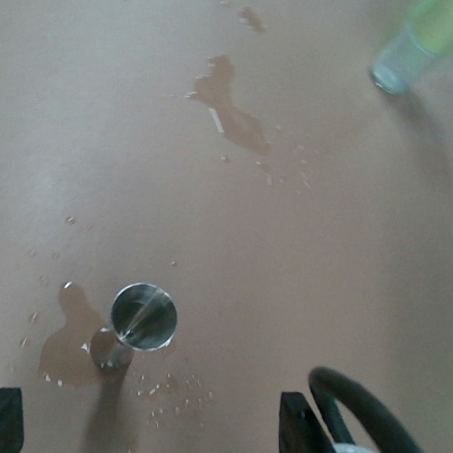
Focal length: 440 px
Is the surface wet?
Yes, in places.
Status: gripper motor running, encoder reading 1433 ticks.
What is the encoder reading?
1433 ticks
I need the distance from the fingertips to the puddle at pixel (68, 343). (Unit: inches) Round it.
The puddle at pixel (68, 343) is 10 inches away.
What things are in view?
Metallic cup, clear-and-green object, spilled liquid, tabletop, dark gripper parts.
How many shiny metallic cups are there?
There is one shiny metallic cup.
